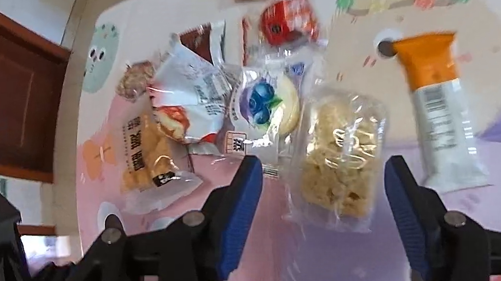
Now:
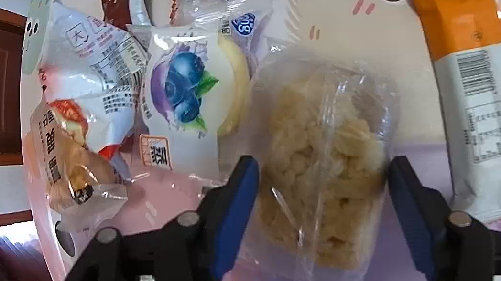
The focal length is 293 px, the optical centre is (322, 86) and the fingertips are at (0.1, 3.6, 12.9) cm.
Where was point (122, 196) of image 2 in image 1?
[197, 180]
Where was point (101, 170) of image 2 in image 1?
[181, 160]
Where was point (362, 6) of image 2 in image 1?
[369, 60]
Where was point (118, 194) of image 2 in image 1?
[193, 179]
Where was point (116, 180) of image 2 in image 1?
[191, 169]
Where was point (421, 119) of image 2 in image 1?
[404, 128]
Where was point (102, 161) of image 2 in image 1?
[184, 153]
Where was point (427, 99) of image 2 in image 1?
[407, 115]
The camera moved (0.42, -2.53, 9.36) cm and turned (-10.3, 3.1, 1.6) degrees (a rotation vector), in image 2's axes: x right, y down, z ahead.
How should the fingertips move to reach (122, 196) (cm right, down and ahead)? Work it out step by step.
Same point in image 1: (197, 180)
Lens distortion: too large to triangulate
Estimated depth ≈ 14.2 cm
Right of the camera ≈ -12.6 cm
Down from the camera ≈ 6.9 cm
From the fingertips = (right, down, depth) - fingertips = (-12.6, 6.9, 14.2) - (0.1, 3.6, 12.9) = (-12.7, 3.3, 1.3) cm
Is that point where the fingertips would close? no
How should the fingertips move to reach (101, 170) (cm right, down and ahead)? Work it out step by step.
Same point in image 1: (181, 160)
Lens distortion: too large to triangulate
Estimated depth ≈ 14.2 cm
Right of the camera ≈ -14.1 cm
Down from the camera ≈ 5.4 cm
From the fingertips = (right, down, depth) - fingertips = (-14.1, 5.4, 14.2) - (0.1, 3.6, 12.9) = (-14.2, 1.8, 1.3) cm
Is that point where the fingertips would close? no
